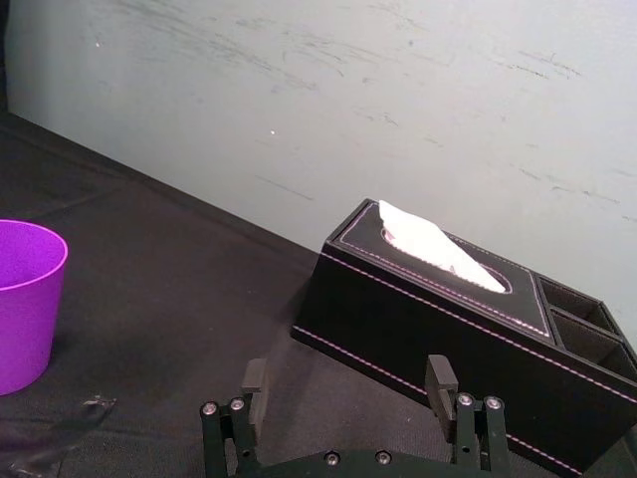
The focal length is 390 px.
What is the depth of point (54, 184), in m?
0.409
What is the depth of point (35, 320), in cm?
19.7
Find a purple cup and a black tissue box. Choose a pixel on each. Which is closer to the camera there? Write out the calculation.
Purple cup: at (25, 300), depth ≈ 18.3 cm
Black tissue box: at (438, 310), depth ≈ 27.2 cm
Depths: 18.3 < 27.2
Answer: purple cup
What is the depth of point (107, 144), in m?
0.827
